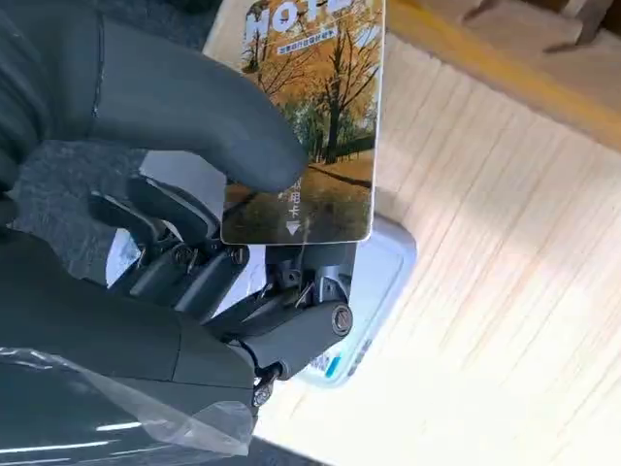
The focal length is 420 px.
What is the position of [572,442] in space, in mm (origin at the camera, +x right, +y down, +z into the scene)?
(154, 123, 247)

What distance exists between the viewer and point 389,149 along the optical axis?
0.22 meters

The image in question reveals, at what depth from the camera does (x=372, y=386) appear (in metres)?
0.24

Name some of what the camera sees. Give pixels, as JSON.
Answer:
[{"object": "white sensor", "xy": [379, 282]}, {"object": "card", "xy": [306, 125]}, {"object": "pale worktop", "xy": [549, 291]}]

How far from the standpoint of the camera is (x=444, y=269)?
22.4 centimetres

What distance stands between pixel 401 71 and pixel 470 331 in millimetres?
143

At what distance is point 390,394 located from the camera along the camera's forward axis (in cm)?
24.0

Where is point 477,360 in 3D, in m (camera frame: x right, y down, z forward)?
(0.093, 0.071, 0.235)

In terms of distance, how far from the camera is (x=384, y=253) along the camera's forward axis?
0.21m

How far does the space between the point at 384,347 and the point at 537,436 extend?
109 millimetres

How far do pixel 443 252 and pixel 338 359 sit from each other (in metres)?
0.08

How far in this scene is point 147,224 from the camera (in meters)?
0.15

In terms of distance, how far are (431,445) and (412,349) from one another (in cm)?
6.5

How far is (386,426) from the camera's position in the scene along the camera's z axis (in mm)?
246

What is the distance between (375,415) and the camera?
24.4 cm
